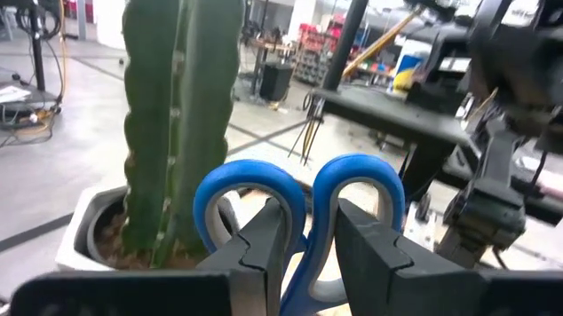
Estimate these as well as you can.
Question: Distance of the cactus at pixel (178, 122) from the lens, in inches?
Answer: 6.9 in.

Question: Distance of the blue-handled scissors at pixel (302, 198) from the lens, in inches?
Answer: 3.9 in.

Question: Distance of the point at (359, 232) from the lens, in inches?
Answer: 3.0 in.

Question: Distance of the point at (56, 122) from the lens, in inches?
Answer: 86.1 in.

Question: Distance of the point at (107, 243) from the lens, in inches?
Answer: 8.6 in.

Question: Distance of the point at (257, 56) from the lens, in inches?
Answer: 169.0 in.

